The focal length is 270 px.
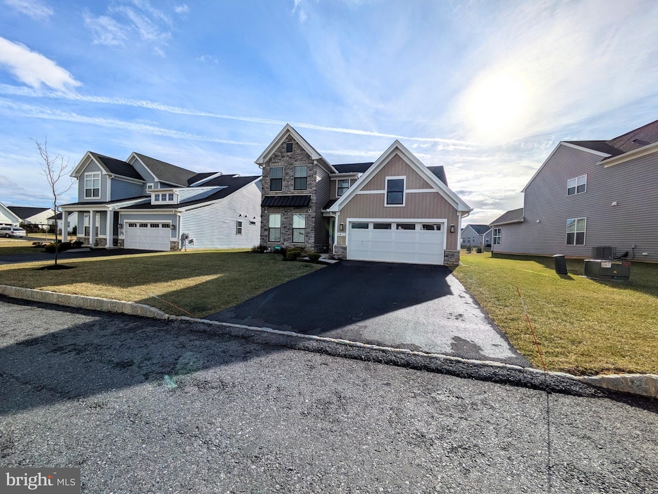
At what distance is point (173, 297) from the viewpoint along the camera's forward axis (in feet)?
22.2

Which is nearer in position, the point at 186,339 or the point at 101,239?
the point at 186,339

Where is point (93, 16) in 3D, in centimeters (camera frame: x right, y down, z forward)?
(-774, -758, 877)

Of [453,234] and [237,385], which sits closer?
[237,385]

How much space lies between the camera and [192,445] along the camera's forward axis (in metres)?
2.22

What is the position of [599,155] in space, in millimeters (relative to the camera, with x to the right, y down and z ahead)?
(16909, -5750, 16703)

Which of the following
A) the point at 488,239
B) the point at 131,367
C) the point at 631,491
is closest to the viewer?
the point at 631,491

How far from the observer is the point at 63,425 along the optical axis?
2.43 metres

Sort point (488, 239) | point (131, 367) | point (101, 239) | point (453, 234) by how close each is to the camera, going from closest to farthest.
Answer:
point (131, 367), point (453, 234), point (101, 239), point (488, 239)

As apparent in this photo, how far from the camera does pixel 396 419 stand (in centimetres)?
258

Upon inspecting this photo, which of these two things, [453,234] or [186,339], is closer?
[186,339]

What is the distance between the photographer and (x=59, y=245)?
18.7m

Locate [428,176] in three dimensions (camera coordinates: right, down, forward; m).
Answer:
(5.45, -3.82, 14.55)

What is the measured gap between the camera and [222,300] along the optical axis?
6660 millimetres

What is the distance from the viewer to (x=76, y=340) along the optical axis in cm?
437

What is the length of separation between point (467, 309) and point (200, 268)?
10299 mm

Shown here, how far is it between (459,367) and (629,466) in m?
1.62

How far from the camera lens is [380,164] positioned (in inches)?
604

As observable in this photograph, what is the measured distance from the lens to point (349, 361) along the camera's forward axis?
3805mm

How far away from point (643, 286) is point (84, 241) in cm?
3496

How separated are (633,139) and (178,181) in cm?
3426

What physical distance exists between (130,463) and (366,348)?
2961 mm

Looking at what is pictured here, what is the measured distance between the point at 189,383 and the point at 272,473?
68.4 inches
